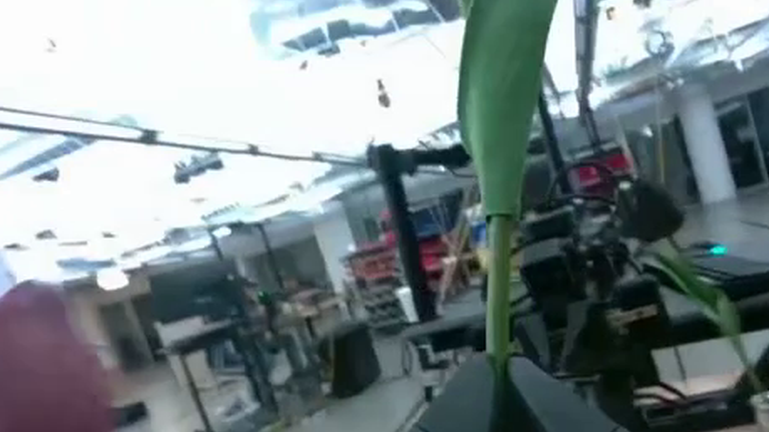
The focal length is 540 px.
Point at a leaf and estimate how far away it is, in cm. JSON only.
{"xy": [510, 7], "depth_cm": 10.2}
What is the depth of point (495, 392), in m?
0.089
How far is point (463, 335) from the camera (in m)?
1.135
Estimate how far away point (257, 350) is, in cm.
461.1
